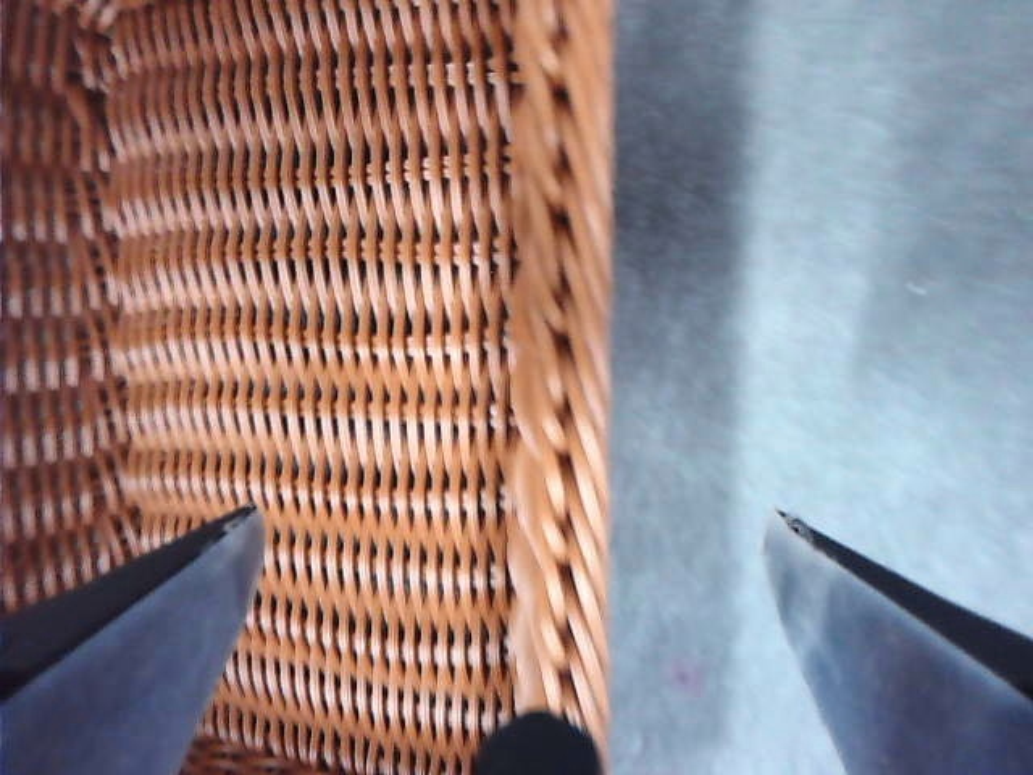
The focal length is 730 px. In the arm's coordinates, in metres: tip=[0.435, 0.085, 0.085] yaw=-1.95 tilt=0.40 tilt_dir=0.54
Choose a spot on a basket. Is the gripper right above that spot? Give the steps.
Basket: at (307, 270)
Going straight down, the gripper lands at: (610, 448)
Offset right in the image: about -0.082 m
Offset up in the image: about 0.047 m
Image right, in the arm's axes = (cos(yaw), sin(yaw)) = (cos(-1.95), sin(-1.95)) = (-0.370, -0.929)
Image up, in the arm's axes = (-sin(yaw), cos(yaw)) = (0.929, -0.370)
Move = offset right * image right + offset up * image up = -0.082 * (-0.370, -0.929) + 0.047 * (0.929, -0.370) = (0.074, 0.059) m
Goal = tip + move = (0.435, 0.085) + (0.074, 0.059) = (0.509, 0.144) m
Distance to move = sqrt(0.074^2 + 0.059^2) = 0.095 m
Lined up (within 0.02 m)? 0.095 >= 0.02, so no
